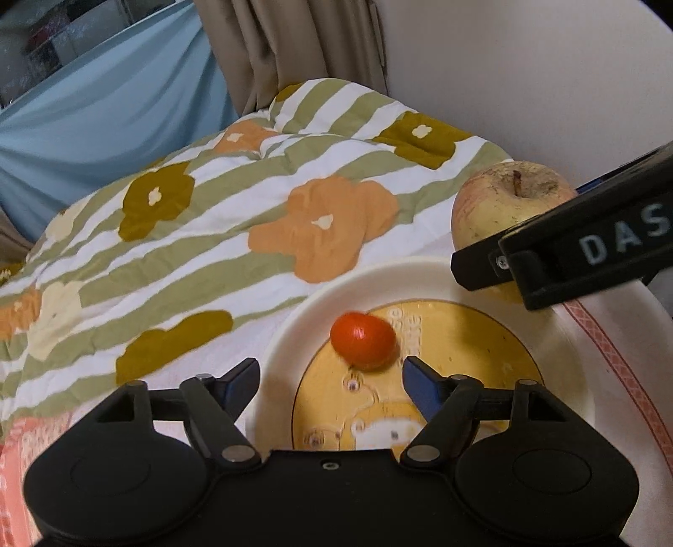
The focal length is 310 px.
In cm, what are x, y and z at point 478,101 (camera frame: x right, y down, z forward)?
(45.1, -58.5, 74.9)

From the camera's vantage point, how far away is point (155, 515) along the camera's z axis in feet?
0.124

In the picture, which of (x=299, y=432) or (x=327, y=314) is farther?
(x=327, y=314)

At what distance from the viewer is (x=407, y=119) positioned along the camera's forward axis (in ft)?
2.353

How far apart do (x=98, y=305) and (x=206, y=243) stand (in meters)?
0.285

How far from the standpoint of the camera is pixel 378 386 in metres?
0.186

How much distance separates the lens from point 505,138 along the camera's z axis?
2.449 ft

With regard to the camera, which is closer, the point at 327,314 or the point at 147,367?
the point at 327,314

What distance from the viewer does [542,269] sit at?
0.212ft

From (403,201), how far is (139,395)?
54.8 centimetres

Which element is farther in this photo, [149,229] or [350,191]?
[149,229]

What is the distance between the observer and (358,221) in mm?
540

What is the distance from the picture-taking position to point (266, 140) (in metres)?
0.815

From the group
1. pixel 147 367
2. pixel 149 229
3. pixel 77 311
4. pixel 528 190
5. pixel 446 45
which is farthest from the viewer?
pixel 446 45

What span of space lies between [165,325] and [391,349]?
444 millimetres

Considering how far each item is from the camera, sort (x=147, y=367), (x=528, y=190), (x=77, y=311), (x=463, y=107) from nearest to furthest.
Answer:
1. (x=528, y=190)
2. (x=147, y=367)
3. (x=77, y=311)
4. (x=463, y=107)

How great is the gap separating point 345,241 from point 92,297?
0.557 meters

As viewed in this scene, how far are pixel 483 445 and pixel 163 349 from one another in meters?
0.511

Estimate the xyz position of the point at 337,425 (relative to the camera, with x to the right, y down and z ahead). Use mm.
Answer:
(4, 79, 176)

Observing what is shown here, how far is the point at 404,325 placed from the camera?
0.674 feet

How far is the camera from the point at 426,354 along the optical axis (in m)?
0.192

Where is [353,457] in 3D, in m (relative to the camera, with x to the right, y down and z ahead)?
(0.005, 0.036, 0.062)

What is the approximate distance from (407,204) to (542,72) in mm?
536
